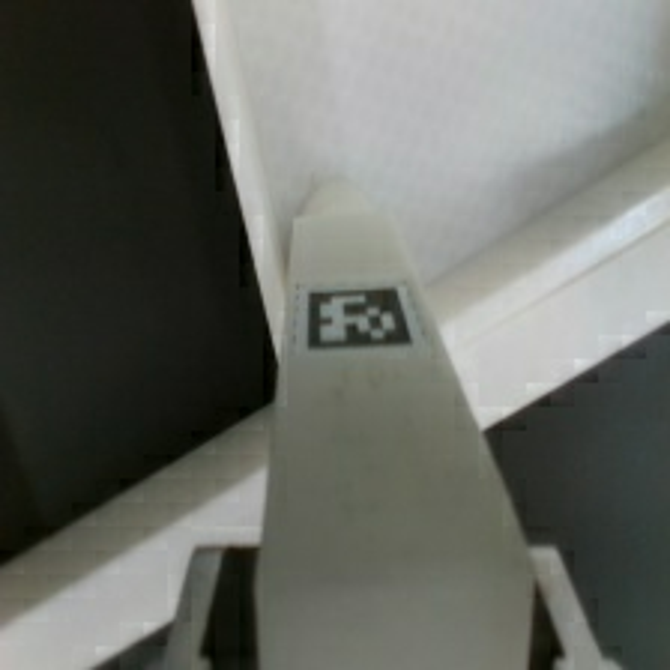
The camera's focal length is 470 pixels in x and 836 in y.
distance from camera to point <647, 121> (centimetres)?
18.3 cm
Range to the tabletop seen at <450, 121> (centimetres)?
17.5 cm
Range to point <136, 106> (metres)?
0.165 m
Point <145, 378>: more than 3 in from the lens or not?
yes
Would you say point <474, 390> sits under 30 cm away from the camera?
yes
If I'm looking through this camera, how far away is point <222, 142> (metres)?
0.170 m
